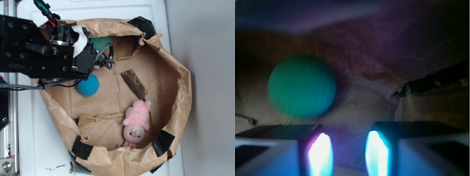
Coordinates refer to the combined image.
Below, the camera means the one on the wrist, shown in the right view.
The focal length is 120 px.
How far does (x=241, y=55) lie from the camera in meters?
0.093

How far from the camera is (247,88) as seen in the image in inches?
3.50

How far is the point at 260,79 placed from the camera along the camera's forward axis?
0.091m

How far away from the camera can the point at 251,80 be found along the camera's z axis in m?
0.091

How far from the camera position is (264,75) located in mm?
92

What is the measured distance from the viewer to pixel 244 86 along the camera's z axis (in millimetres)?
89

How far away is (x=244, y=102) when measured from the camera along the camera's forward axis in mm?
86
